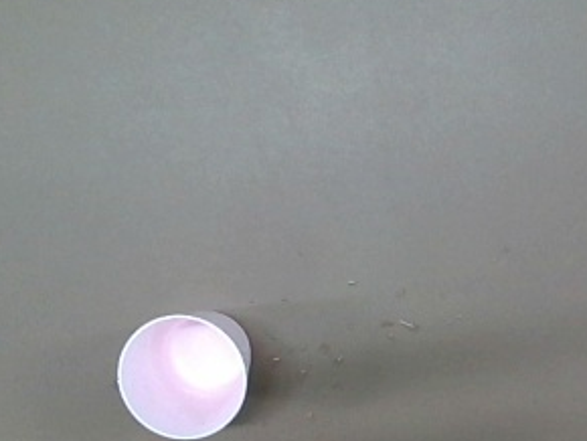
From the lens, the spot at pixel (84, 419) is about 22.0 in away.
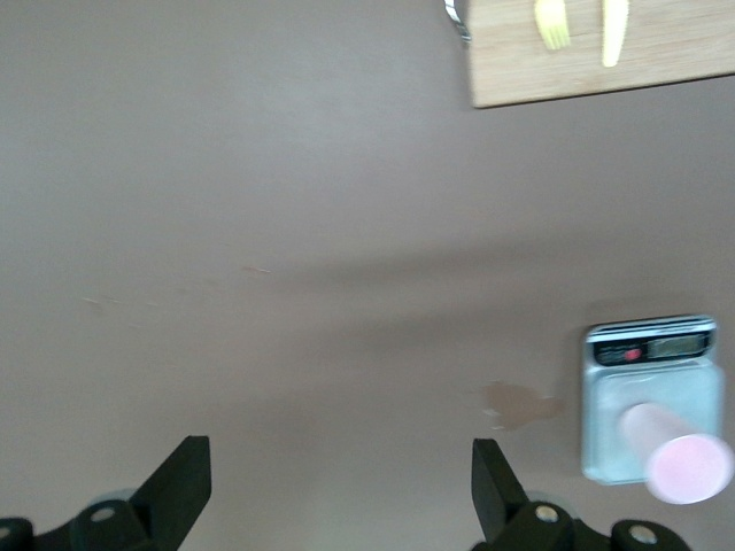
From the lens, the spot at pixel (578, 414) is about 21.7 in away.
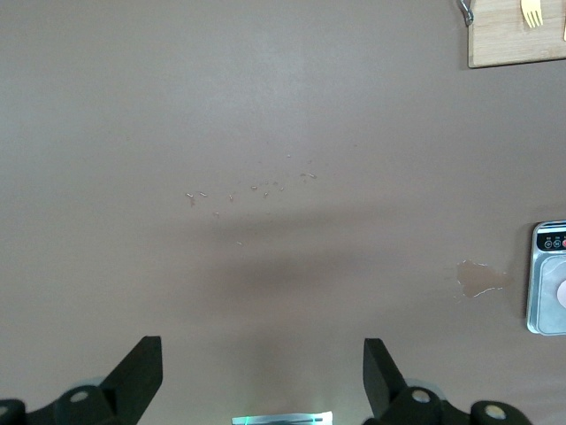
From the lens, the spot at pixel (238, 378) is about 25.3 in away.
